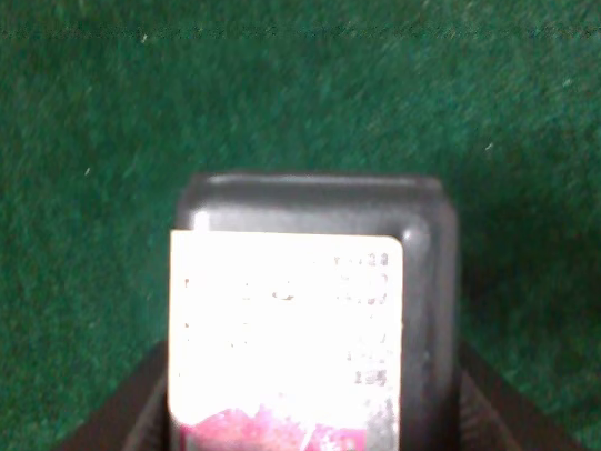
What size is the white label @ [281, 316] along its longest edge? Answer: 3.1 cm
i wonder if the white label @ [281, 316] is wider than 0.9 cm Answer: Yes
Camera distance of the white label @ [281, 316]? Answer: 9.0 cm
